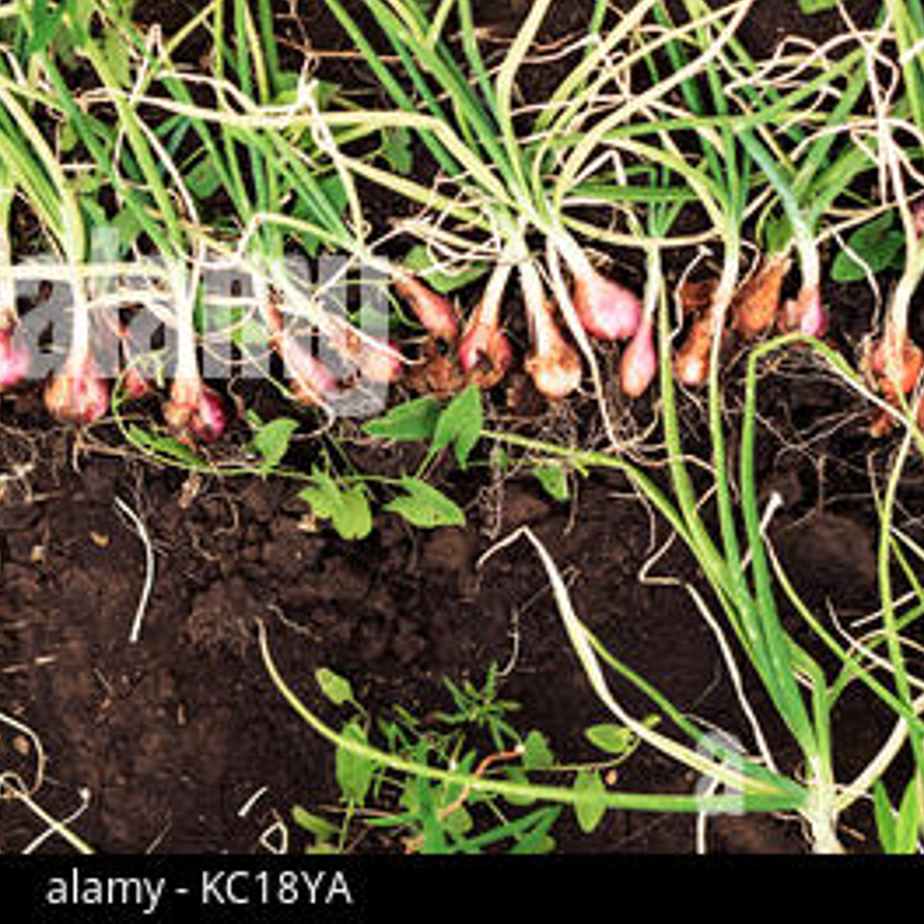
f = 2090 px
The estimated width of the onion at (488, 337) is 2.2 centimeters.
